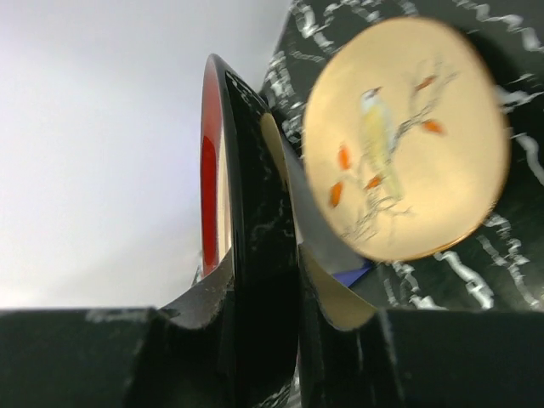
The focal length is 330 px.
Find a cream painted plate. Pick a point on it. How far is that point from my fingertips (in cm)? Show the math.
Where the fingertips would meet: pixel (271, 251), depth ≈ 14.9 cm
Cream painted plate: pixel (406, 142), depth ≈ 28.3 cm
Forward = object depth - fingertip depth = 28.3 - 14.9 = 13.4 cm
Right of the fingertips ≈ 11.4 cm
Down from the fingertips ≈ -7.5 cm
Total distance = √(forward² + right² + down²) = √(13.4² + 11.4² + (-7.5)²) = 19.1 cm
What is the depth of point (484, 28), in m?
0.229
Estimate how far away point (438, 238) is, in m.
0.259
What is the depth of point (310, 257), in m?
0.123
